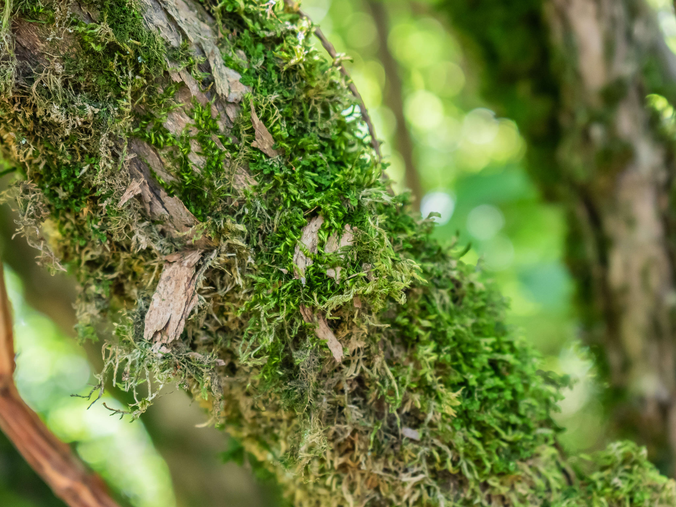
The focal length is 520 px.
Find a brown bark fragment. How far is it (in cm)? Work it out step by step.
Location: (173, 297)
Edges: (157, 341), (189, 250)
Apparent size = √((189 − 157)² + (341 − 250)²) = 96 px
Physical size ≈ 3.4 cm
Depth = focal length × physical size / apparent size = 520 × 3.4 / 96 = 18.4 cm
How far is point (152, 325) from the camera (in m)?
0.182
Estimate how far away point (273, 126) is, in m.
0.187
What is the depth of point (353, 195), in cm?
18.9
